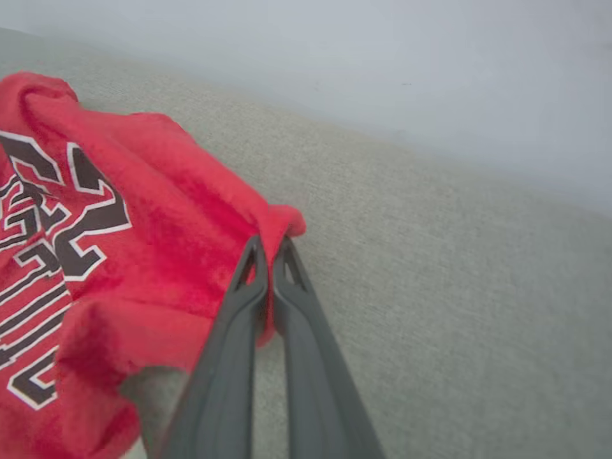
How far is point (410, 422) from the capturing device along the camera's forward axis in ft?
0.55

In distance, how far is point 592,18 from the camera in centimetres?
28.5

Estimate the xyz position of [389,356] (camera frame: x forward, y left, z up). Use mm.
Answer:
(184, -47, -72)

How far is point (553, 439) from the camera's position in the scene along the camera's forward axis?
6.89 inches

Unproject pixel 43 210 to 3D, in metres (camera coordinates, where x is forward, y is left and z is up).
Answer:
(0.178, 0.169, 0.012)

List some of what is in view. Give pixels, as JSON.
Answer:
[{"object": "pinched red cloth", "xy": [274, 230]}]

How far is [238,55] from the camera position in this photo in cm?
42.3

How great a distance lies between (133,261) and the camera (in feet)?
0.51

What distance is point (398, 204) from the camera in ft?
0.84

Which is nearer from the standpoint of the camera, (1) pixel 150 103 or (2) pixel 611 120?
(1) pixel 150 103

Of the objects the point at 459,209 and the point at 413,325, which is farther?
the point at 459,209

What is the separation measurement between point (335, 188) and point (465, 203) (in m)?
0.11

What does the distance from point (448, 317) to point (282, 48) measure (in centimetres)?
36.7

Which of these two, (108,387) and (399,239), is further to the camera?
(399,239)

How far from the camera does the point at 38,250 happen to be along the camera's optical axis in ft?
0.56

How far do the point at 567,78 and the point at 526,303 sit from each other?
0.25 meters

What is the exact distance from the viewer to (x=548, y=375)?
0.643ft

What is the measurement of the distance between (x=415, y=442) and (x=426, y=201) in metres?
0.17
